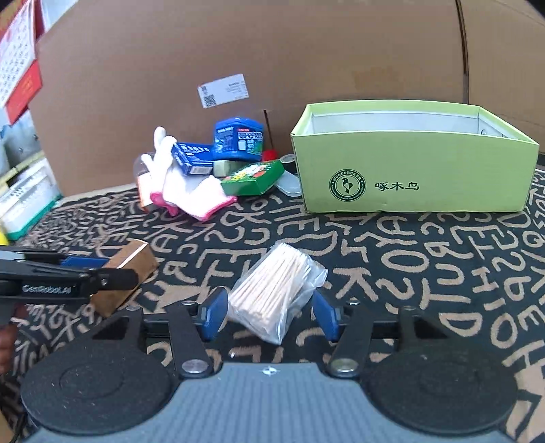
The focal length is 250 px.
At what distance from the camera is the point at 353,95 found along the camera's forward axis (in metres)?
0.324

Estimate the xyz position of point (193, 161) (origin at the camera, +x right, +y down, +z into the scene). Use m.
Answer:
(-0.101, -0.095, 0.327)

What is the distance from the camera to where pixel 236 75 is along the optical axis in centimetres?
33.3

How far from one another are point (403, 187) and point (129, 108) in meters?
0.474

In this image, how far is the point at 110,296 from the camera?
187 millimetres

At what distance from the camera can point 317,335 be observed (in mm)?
153

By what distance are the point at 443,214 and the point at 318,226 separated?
13.9 cm

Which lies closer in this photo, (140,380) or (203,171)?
(140,380)

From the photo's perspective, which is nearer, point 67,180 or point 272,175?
point 272,175

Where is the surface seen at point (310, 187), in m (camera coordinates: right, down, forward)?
(0.043, -0.042, 0.249)

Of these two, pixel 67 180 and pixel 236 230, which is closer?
pixel 236 230

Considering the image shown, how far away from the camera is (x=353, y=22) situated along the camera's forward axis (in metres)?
0.251

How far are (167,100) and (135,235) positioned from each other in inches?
9.58

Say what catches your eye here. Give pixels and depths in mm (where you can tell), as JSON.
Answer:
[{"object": "carton", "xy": [144, 262], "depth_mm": 225}, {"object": "mat", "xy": [426, 266], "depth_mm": 178}, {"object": "red-and-white wall calendar", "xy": [20, 75]}, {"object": "lime-green box", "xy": [409, 177], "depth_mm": 212}]

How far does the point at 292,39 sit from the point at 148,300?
0.375 meters

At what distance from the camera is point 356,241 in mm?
220

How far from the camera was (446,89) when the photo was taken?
27.5 centimetres

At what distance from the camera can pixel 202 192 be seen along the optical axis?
1.046 ft
